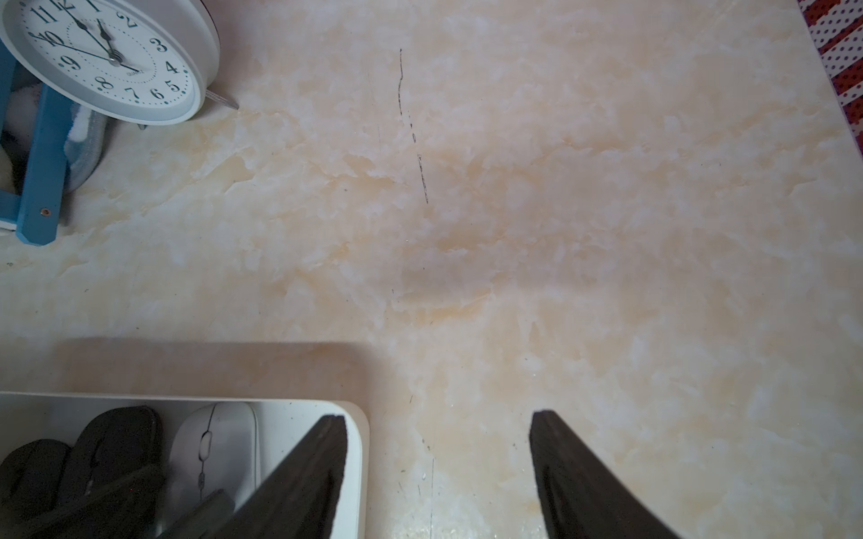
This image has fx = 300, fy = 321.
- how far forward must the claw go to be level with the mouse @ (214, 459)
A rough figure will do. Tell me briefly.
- Roughly 6 centimetres ahead of the tips.
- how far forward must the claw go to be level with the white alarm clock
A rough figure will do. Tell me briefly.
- Roughly 20 centimetres ahead of the tips.
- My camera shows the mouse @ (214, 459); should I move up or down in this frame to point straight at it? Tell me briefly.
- Looks like down.
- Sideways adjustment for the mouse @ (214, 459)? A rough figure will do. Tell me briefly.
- Approximately 14 centimetres left.
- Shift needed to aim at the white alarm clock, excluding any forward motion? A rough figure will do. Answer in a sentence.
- Jog 23 centimetres left and 12 centimetres up.
